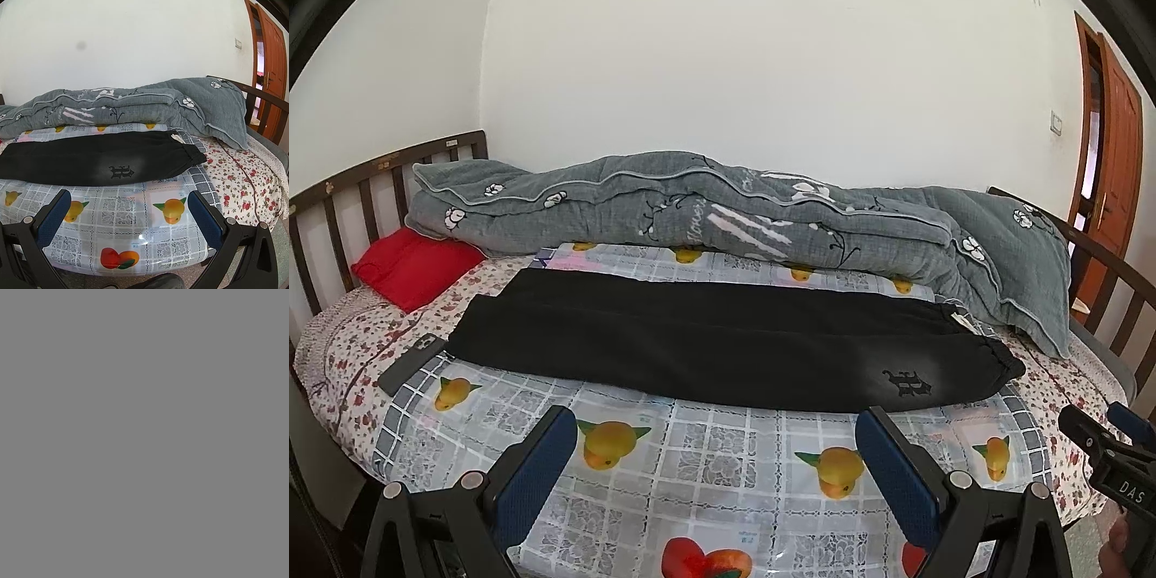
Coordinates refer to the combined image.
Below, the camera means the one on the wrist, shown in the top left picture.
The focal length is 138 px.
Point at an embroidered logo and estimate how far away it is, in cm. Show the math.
Position in the image: (121, 172)
Edges: (111, 172), (134, 172)
Apparent span = 134 − 111 = 23 px
Actual span ≈ 6.2 cm
Depth = focal length × actual span ÷ apparent span = 138 × 6.2 ÷ 23 = 37.2 cm
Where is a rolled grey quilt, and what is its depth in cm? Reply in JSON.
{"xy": [118, 106], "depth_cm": 63.9}
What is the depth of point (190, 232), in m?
0.256
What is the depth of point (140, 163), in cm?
40.1
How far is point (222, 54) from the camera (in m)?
0.649
